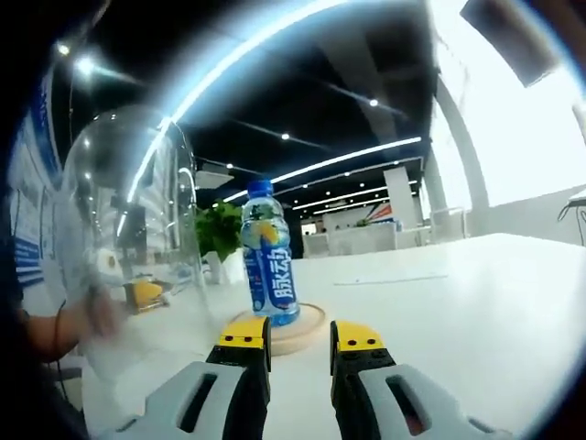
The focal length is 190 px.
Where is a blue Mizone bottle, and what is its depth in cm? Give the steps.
Position in the image: (268, 266)
Endpoints: (244, 256), (290, 250)
Size in pixels = √((290 − 244)² + (256 − 250)²) = 46 px
Real size ≈ 6.4 cm
Depth = focal length × real size ÷ size in pixels = 190 × 6.4 ÷ 46 = 26.4 cm
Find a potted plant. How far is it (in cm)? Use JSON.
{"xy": [218, 229], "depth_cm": 62.8}
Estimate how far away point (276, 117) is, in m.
2.753
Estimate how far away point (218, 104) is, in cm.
217.8
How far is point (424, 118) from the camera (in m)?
2.824
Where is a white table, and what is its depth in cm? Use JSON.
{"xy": [458, 302], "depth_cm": 20.0}
